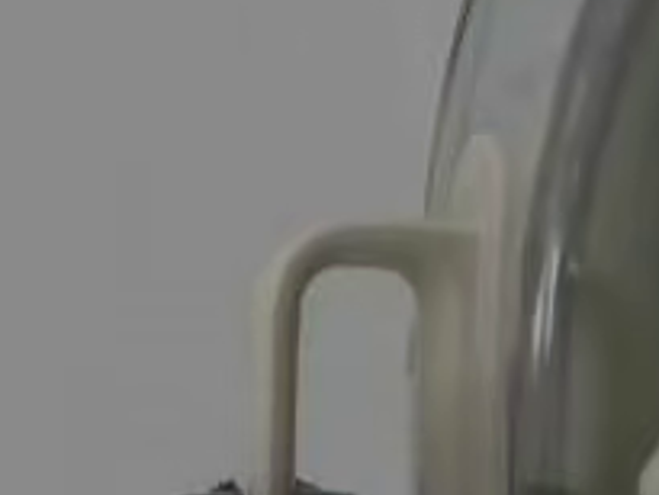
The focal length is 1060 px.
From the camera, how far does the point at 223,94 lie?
535 mm

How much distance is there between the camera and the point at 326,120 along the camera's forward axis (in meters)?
0.543

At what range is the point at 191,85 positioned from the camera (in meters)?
0.533

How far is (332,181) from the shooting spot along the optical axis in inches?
21.50

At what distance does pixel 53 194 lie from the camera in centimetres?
52.5

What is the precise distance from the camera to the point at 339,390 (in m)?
0.547

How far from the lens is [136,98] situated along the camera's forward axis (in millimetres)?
529

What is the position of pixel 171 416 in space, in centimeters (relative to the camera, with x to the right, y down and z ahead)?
(-8.1, 8.5, 53.2)

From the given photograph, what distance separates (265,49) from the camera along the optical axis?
538mm

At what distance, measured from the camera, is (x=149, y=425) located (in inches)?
20.86
